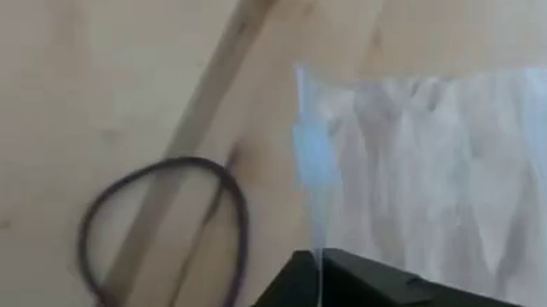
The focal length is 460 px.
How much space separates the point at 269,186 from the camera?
0.133 meters

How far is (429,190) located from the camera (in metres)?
0.159

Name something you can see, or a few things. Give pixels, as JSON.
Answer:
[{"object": "black band", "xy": [164, 242]}, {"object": "clear plastic bag", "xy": [437, 173]}]

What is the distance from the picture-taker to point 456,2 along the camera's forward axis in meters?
0.175

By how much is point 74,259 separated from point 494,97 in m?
0.159

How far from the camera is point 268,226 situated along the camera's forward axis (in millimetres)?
131

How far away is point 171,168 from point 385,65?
8.1 centimetres

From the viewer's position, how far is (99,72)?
0.116 meters

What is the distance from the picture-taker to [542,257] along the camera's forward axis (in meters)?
0.182

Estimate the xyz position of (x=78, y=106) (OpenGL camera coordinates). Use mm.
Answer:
(-48, 11, -113)

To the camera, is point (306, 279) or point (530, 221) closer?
point (306, 279)

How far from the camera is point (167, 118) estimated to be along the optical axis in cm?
12.2

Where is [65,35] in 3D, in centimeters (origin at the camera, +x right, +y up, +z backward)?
(-5.1, 2.9, -11.4)

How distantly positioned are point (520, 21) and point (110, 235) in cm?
17.8

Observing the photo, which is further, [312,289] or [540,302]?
[540,302]

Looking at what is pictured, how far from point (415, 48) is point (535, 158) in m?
0.073

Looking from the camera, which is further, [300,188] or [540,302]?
[540,302]

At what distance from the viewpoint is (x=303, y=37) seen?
0.144 m
